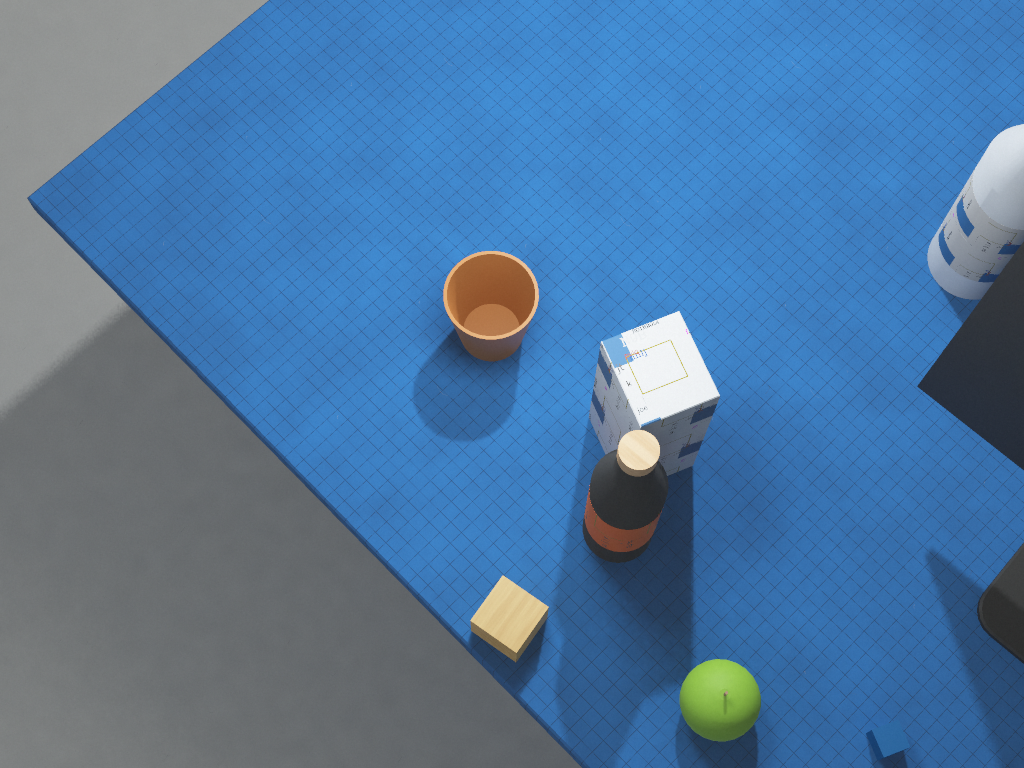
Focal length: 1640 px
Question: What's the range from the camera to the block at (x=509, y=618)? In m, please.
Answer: 1.32

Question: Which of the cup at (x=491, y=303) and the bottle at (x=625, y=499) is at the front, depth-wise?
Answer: bottle

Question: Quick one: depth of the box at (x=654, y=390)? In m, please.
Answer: 1.24

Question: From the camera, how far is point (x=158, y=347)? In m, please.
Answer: 2.18

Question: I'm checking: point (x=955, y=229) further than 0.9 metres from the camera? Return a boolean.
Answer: true

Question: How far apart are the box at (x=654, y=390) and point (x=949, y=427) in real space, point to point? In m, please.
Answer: 0.33

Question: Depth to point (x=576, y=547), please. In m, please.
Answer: 1.39

